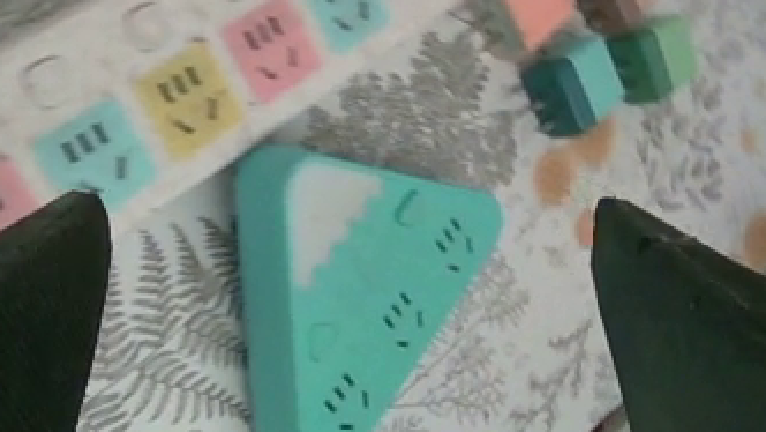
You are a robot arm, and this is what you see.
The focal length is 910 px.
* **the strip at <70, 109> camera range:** 31.0 cm
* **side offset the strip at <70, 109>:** Left: 9.5 cm
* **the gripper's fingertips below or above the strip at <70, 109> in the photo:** Below
